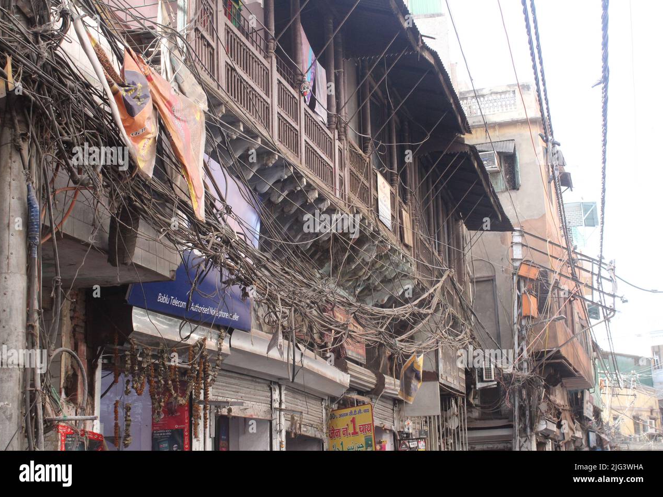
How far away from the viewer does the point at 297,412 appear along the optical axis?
1066 centimetres

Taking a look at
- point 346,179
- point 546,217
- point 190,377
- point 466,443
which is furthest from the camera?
point 546,217

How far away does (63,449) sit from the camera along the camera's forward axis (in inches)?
222

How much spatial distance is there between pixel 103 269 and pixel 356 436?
246 inches

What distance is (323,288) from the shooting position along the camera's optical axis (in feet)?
26.8

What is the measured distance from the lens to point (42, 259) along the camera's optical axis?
571cm

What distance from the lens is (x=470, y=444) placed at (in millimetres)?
22017

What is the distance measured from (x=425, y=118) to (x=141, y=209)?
1072 centimetres

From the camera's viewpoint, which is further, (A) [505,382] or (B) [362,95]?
(A) [505,382]

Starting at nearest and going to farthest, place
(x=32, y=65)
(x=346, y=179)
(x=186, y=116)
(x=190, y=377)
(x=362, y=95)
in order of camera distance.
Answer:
(x=32, y=65) < (x=186, y=116) < (x=190, y=377) < (x=346, y=179) < (x=362, y=95)

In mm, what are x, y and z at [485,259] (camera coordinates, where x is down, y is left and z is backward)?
(349, -5037, -24299)

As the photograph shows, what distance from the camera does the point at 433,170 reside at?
1755cm

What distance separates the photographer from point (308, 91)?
10.2 m

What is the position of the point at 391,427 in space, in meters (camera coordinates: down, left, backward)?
(3.43, -1.15, -14.25)

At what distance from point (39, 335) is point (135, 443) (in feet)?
11.6

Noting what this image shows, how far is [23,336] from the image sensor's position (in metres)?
4.39

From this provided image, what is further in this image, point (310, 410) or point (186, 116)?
point (310, 410)

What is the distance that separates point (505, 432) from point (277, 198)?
48.9ft

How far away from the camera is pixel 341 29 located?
1179 centimetres

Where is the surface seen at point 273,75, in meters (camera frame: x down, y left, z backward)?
(-2.06, 0.69, -8.86)

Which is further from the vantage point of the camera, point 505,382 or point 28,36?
point 505,382

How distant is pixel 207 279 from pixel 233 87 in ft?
6.66

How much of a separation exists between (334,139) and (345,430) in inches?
175
